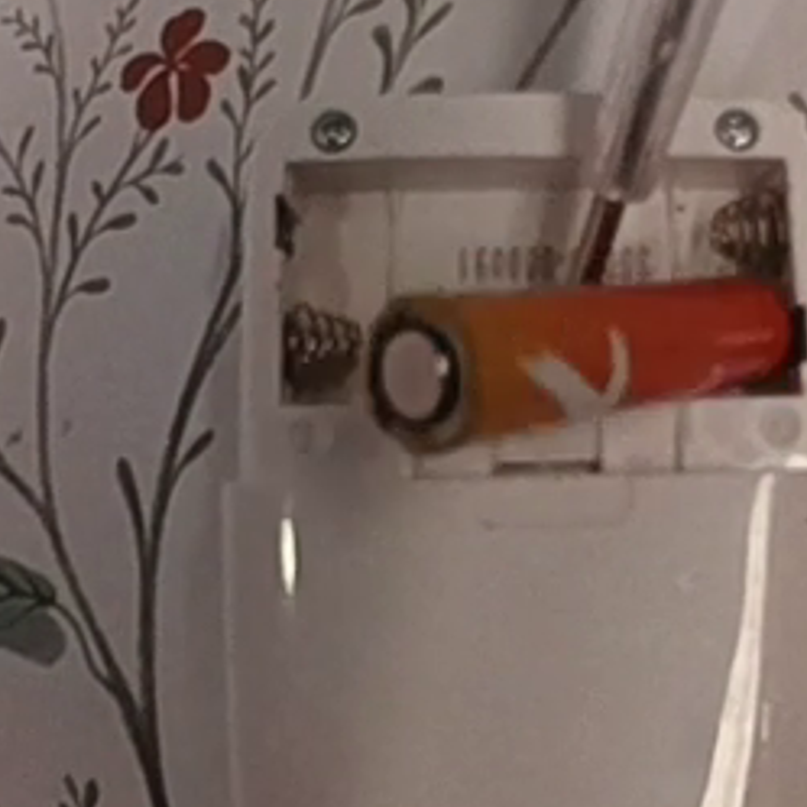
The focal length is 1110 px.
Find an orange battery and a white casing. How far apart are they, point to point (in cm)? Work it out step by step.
Orange battery: at (471, 364), depth ≈ 8.3 cm
White casing: at (549, 688), depth ≈ 8.5 cm
Gap in the image plane ≈ 2.7 cm
Depth gap = 8.5 - 8.3 = 0.2 cm
Straight-line distance = √(gap in the image plane² + depth gap²) = √(2.7² + 0.2²) = 2.7 cm
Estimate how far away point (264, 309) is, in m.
0.092
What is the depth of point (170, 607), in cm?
11.2
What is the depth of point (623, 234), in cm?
10.0
